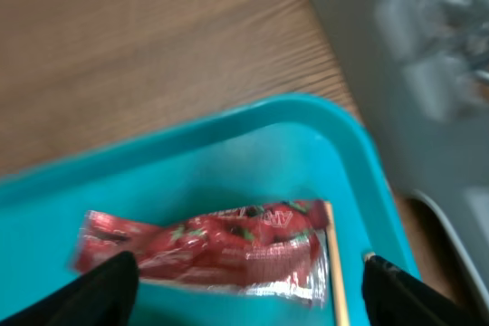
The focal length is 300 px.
**From the tips of the fingers, how far forward along the approach axis is the red wrapper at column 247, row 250? (in m) Digits only.**
0.043

